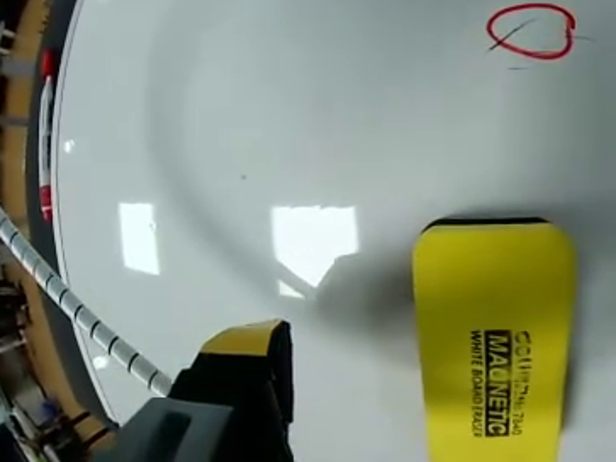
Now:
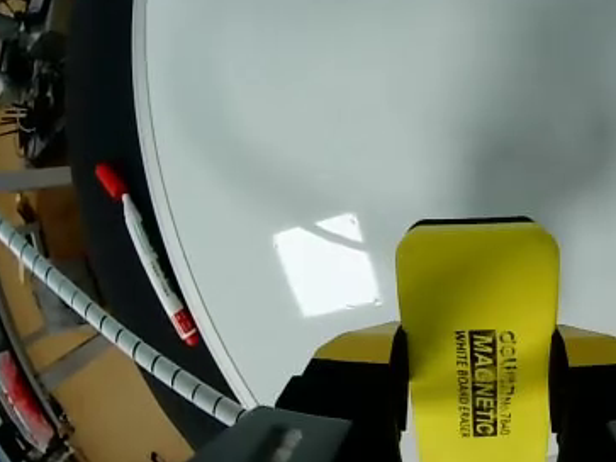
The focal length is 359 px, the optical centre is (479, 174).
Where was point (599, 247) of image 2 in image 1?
[358, 257]
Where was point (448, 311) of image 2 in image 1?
moved
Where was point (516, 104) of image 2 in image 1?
[293, 17]
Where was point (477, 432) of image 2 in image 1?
moved
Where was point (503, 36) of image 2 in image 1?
out of view
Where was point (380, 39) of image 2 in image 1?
out of view
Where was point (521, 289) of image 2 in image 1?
moved
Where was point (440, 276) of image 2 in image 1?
moved
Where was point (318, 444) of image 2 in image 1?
on the gripper
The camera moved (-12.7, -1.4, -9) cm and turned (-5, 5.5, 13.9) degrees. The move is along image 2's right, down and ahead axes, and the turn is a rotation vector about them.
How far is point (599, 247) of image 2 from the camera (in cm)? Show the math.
In image 1: (358, 257)
Lens distortion: too large to triangulate
Depth by eye ≈ 21.6 cm
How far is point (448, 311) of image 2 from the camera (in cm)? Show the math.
In image 1: it moved, so can't triangulate
Depth by eye ≈ 9.0 cm
